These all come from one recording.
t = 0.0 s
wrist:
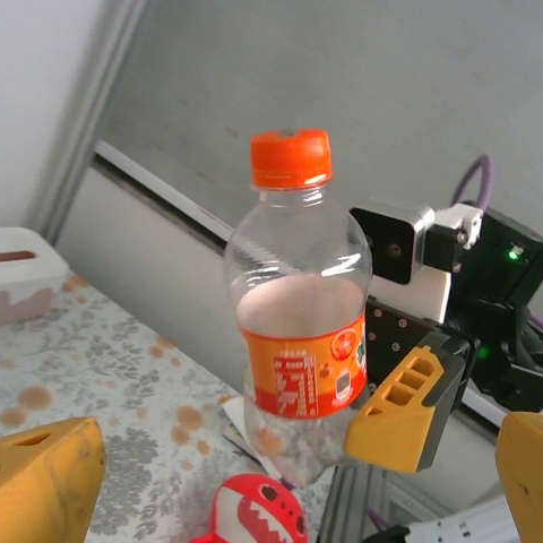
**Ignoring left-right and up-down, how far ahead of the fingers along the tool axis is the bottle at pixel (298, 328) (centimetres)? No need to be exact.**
Roughly 8 cm

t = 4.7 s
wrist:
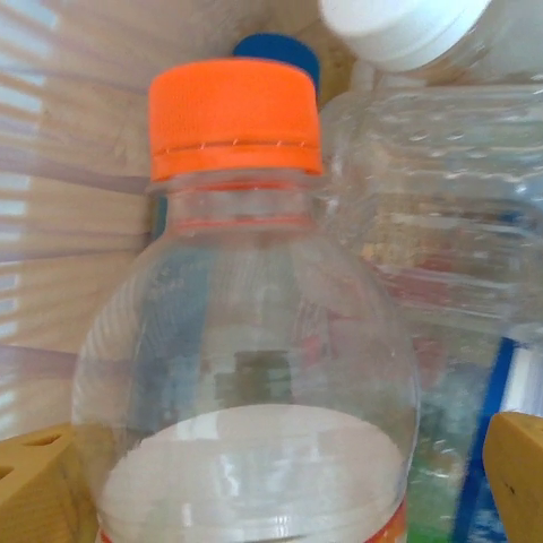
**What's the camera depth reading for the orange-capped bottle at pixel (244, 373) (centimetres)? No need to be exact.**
Roughly 7 cm

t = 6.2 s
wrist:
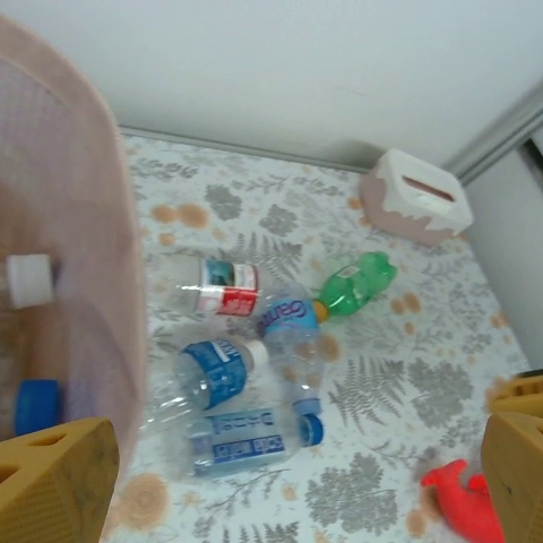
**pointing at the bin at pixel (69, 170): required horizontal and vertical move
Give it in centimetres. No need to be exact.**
Left by 12 cm, then up by 2 cm

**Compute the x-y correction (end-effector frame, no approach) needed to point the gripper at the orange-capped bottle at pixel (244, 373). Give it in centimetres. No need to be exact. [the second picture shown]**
Left by 1 cm, then up by 3 cm

